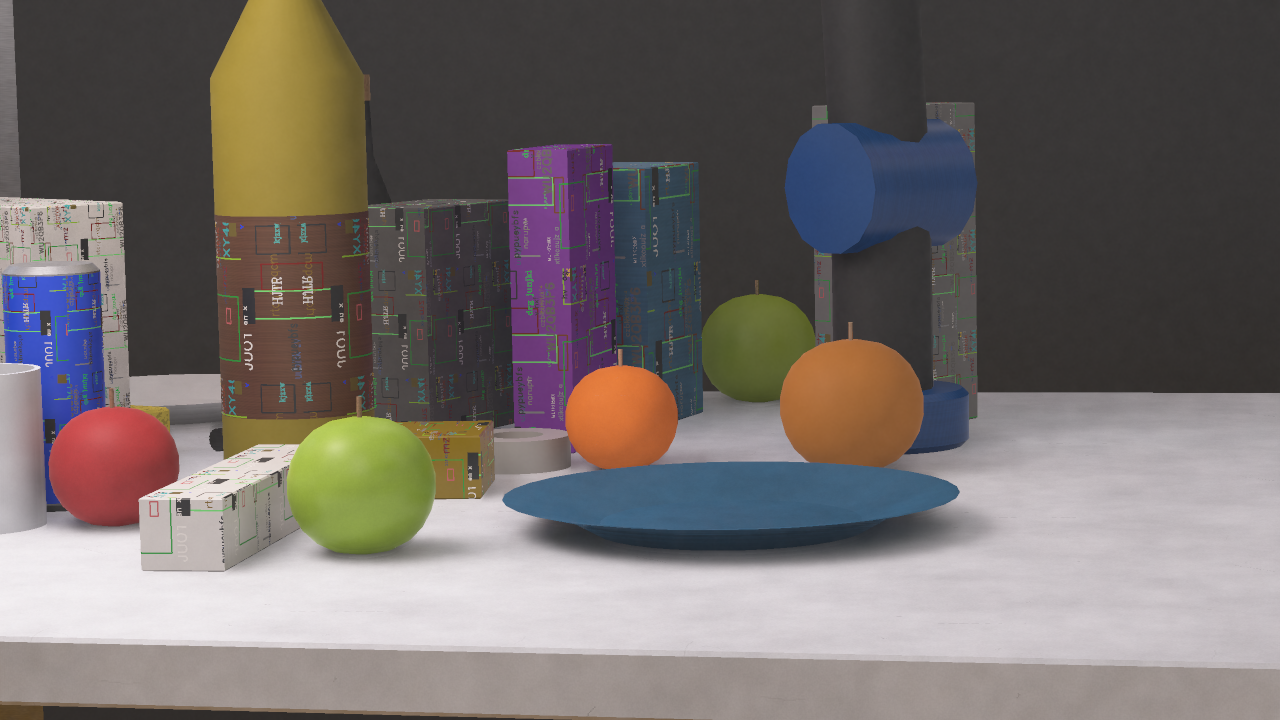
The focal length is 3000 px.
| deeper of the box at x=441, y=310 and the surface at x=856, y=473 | the box at x=441, y=310 |
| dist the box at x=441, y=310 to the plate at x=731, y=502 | 37 cm |
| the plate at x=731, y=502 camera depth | 159 cm |
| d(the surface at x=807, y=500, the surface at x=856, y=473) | 4 cm |
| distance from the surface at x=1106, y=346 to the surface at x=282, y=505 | 87 cm |
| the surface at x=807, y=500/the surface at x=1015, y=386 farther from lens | the surface at x=1015, y=386 |
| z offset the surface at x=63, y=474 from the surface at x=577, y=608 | 23 cm |
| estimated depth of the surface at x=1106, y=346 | 222 cm |
